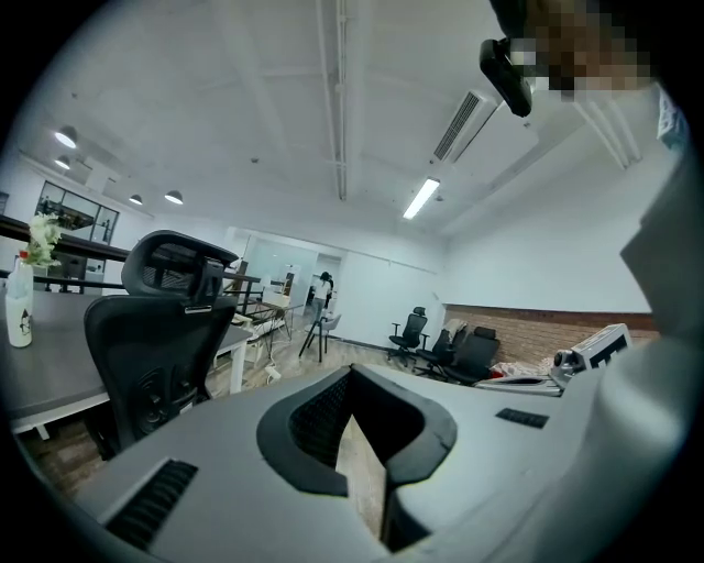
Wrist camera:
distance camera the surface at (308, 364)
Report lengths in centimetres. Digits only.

216.7

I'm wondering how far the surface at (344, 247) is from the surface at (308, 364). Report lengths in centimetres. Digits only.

253.0

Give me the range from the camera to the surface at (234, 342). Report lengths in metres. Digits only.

0.735

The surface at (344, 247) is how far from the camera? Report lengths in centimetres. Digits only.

372.6

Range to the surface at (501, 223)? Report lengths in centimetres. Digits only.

226.8

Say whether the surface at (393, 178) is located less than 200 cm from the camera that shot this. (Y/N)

N

